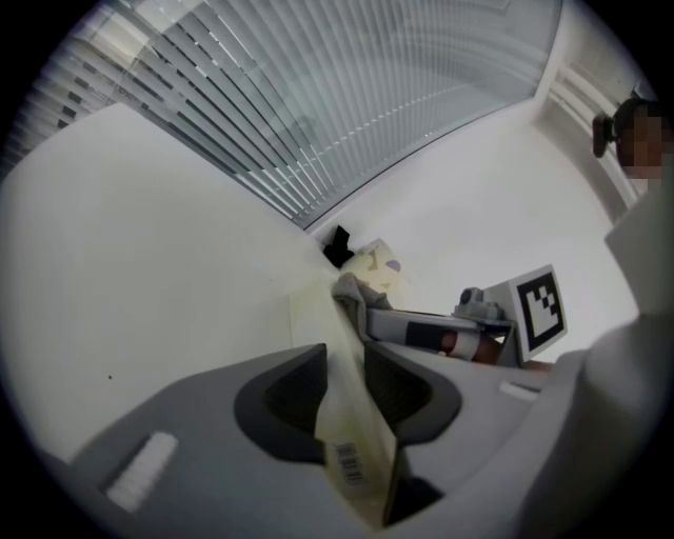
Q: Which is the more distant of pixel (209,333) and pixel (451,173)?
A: Pixel (451,173) is more distant.
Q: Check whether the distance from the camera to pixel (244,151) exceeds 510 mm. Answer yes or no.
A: No.
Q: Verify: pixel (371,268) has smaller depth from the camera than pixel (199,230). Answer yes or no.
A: No.
